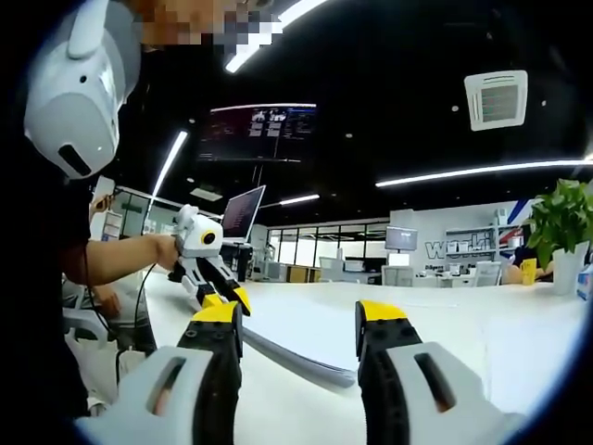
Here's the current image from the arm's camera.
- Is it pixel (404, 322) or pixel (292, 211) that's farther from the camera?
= pixel (292, 211)
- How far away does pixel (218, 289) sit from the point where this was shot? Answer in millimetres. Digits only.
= 292
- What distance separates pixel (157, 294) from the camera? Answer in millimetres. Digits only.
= 288
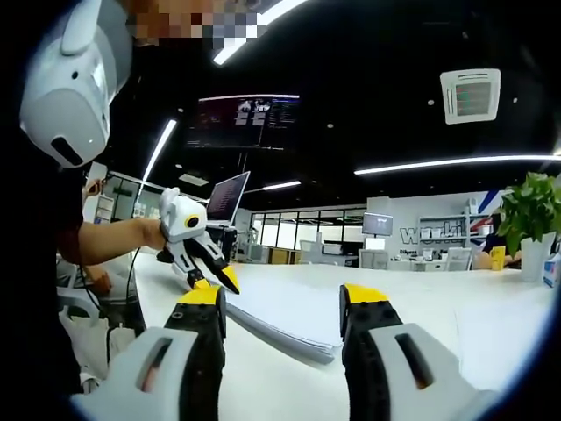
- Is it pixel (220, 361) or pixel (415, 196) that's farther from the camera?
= pixel (415, 196)
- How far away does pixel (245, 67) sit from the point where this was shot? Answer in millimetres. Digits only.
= 1703
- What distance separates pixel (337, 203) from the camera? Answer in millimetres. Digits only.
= 5478
